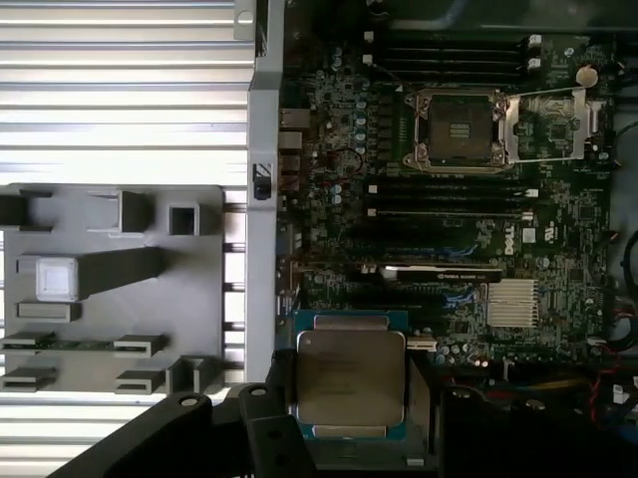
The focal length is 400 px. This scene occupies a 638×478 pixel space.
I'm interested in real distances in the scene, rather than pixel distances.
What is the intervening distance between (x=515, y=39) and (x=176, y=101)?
0.324 meters

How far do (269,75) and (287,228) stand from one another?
3.69 inches

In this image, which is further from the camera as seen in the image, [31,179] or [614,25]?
[31,179]

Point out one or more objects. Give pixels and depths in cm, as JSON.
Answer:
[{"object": "cpu", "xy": [349, 376], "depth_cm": 15.6}, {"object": "finned heat sink", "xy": [514, 302], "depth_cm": 36.2}]

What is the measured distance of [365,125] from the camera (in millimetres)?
362

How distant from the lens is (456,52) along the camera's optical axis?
35.9 cm

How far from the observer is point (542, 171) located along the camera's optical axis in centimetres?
36.4

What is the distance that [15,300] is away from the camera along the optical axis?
15.26 inches

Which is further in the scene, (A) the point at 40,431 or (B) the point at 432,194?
(A) the point at 40,431

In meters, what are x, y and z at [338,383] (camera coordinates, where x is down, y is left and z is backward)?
(0.056, -0.007, -0.156)

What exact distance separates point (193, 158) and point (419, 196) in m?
0.220

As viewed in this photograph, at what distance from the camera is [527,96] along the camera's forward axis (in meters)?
0.361

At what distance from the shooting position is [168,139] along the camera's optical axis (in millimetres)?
386

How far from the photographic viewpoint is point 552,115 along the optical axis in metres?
0.362

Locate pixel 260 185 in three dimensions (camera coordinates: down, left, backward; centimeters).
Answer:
(-3.2, 3.2, -21.5)

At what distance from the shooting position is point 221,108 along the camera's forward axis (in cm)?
38.3

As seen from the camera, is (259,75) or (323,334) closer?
(323,334)

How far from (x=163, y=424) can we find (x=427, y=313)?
0.312 meters
